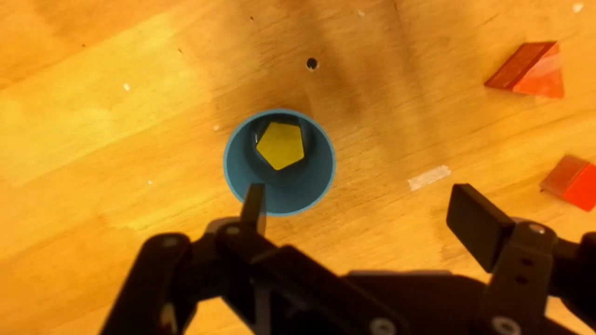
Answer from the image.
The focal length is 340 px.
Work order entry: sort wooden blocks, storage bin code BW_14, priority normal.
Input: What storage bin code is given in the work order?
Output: The storage bin code is BW_14.
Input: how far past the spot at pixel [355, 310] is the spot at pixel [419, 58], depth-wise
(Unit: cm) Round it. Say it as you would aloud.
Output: Twenty-three centimetres
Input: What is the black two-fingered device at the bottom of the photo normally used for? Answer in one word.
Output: Gripping
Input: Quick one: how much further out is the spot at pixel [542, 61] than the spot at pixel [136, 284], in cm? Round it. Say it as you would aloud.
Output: Nineteen centimetres
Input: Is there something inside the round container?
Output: Yes, there is.
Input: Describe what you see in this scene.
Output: A wooden surface is seen from above, with a blue cup holding a yellow five-sided block. Two red-orange blocks lie on the right, and a black gripper reaches in from the bottom edge.
